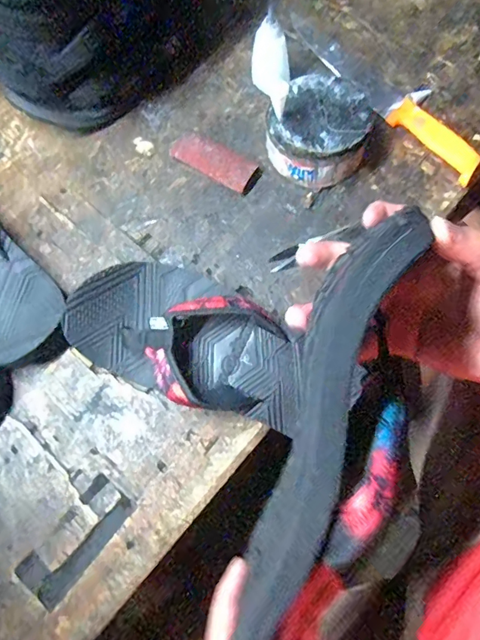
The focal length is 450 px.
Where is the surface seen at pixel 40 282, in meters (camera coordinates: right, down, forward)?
(-0.190, -0.037, 0.447)

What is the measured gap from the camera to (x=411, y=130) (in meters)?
0.474

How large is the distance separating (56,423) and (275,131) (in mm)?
343

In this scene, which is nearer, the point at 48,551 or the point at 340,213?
the point at 48,551

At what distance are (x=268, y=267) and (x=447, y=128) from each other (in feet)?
0.804

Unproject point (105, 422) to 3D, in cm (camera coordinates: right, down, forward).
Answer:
(-12.2, 9.3, 42.9)

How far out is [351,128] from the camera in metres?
0.417

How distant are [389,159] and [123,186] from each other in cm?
28.9

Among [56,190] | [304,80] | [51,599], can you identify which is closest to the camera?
[51,599]

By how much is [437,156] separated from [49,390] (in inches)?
18.09

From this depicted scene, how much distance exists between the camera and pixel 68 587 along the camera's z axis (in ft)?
1.305

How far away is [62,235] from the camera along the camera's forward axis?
486 mm

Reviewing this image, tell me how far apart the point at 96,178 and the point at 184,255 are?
0.137m

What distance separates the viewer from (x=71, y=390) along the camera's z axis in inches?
17.33

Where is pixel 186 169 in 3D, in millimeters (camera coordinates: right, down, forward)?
(-57, -165, 491)

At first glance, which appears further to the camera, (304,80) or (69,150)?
(69,150)

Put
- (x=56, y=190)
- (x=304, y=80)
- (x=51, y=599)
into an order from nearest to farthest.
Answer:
(x=51, y=599)
(x=304, y=80)
(x=56, y=190)

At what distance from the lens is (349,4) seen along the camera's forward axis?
53.5 centimetres

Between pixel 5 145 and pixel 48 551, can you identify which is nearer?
pixel 48 551

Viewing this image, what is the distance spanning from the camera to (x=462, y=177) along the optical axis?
0.450 metres

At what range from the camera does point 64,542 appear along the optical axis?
1.333ft

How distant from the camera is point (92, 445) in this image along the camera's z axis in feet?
1.388

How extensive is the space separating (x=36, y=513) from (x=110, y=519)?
65 millimetres
